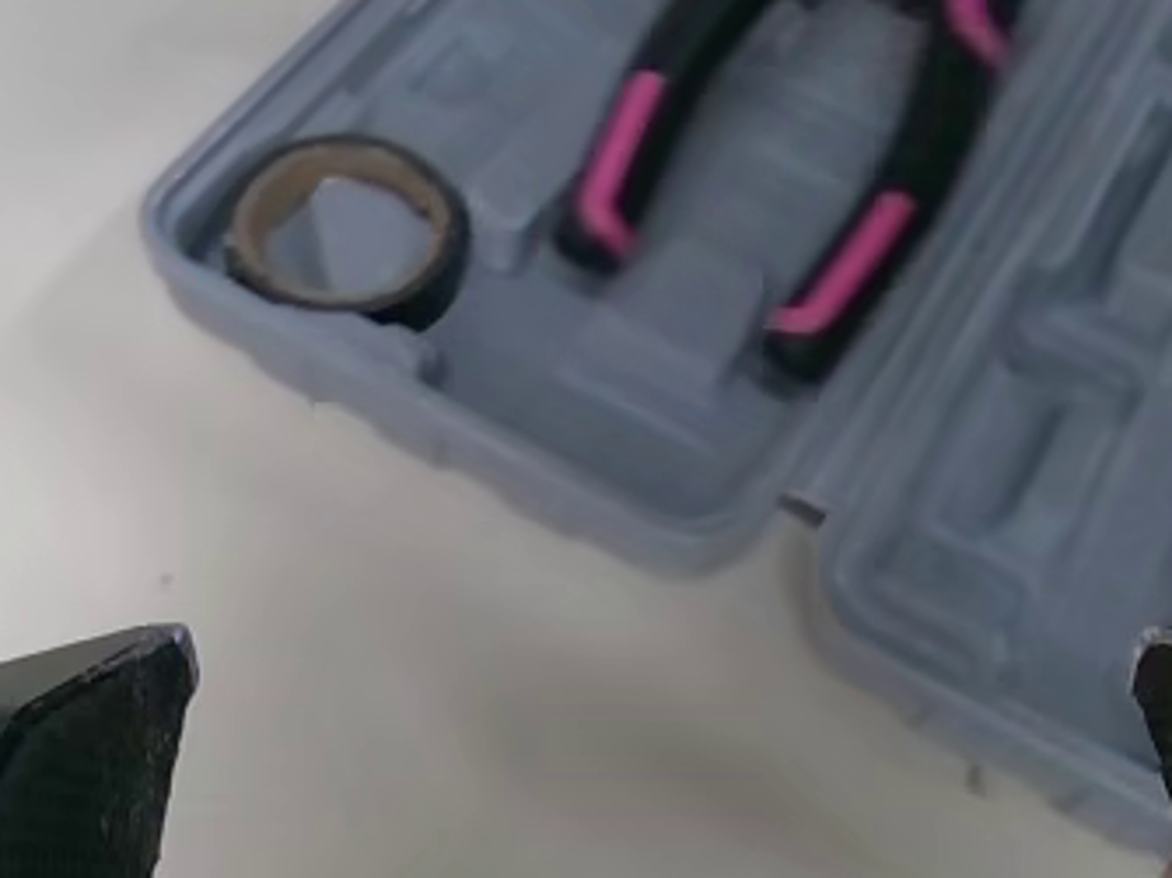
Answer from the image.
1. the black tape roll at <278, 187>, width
0.042 m.
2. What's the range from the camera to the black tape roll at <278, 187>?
0.249 m.
